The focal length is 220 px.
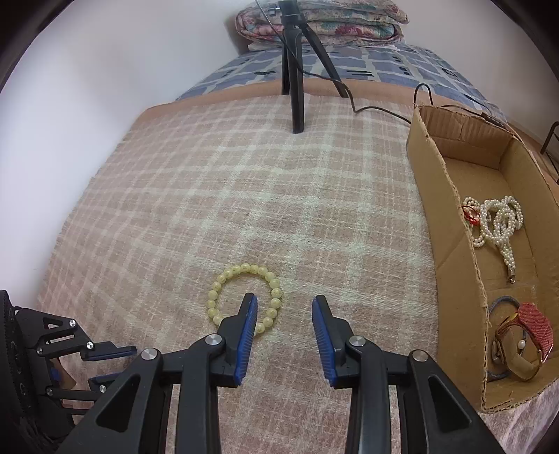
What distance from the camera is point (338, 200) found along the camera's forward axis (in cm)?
18.7

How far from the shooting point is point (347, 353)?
2.84 inches

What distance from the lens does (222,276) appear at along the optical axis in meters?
0.170

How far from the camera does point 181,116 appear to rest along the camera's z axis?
365 mm

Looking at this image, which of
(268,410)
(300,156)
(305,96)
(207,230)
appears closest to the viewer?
(268,410)

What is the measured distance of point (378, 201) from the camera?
179 millimetres

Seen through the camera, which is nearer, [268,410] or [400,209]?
[268,410]

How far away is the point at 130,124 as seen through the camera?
1.384 ft

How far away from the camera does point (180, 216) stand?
0.718ft

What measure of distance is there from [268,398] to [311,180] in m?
0.193

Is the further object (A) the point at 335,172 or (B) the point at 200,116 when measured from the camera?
(B) the point at 200,116

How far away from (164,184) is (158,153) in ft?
0.349

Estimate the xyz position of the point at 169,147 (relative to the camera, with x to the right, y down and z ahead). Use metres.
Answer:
(-0.192, -0.162, 0.305)

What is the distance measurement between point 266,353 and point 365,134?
0.259 meters

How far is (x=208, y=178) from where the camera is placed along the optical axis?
0.239m

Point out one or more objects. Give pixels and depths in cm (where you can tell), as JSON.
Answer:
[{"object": "red-banded watch", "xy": [530, 329]}, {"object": "white pearl necklace", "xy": [500, 220]}, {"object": "open cardboard box", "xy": [447, 224], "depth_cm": 11.3}, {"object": "folded floral quilt", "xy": [322, 21]}, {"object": "black tripod", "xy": [293, 87], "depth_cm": 22.9}]

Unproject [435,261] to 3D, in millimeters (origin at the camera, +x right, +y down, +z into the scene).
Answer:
(121, 15, 138)
